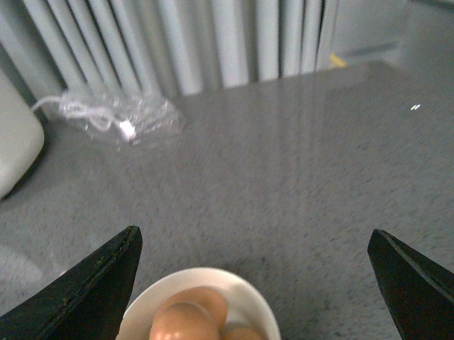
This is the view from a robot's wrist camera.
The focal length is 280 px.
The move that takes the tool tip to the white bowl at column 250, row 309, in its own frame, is 0.009 m right, 0.132 m down and 0.061 m forward.
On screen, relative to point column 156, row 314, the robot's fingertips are higher.
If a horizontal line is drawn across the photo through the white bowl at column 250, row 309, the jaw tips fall above it.
